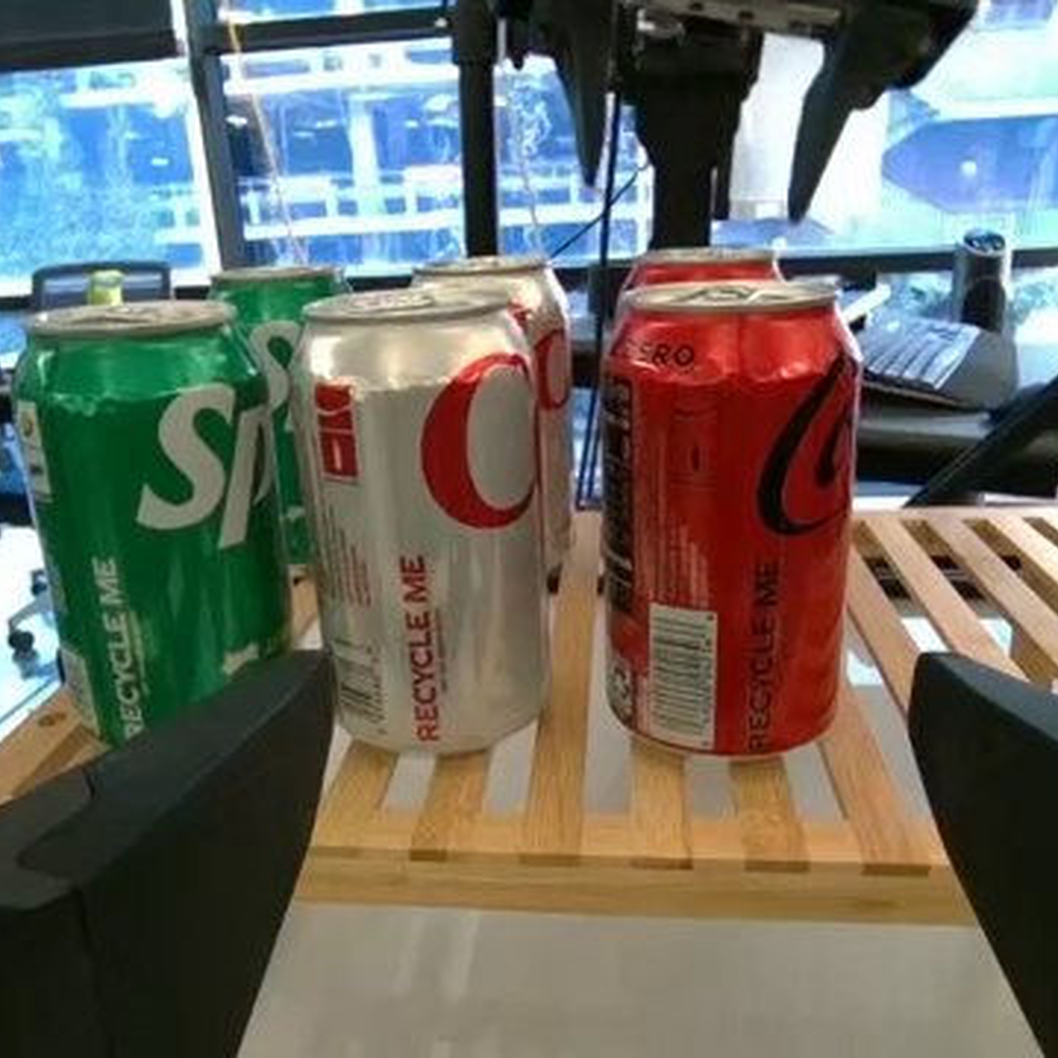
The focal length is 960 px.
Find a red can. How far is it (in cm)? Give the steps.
Position in the image: (730, 368)
Endpoints: (606, 518), (847, 518)
Span in the image = 847 - 606 = 241 px
Real span ≈ 6.0 cm
Depth = focal length × real span / span in the image = 960 × 6.0 / 241 = 23.9 cm
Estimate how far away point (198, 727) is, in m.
0.084
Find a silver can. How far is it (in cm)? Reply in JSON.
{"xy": [536, 295], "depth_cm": 35.4}
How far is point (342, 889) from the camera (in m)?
0.240
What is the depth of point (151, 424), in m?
0.234
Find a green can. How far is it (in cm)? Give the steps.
Position in the image: (142, 386)
Endpoints: (43, 535), (274, 492)
Span in the image = √((274 - 43)² + (535 - 492)²) = 235 px
Real span ≈ 6.0 cm
Depth = focal length × real span / span in the image = 960 × 6.0 / 235 = 24.5 cm
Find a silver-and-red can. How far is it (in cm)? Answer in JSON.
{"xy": [409, 380], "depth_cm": 22.6}
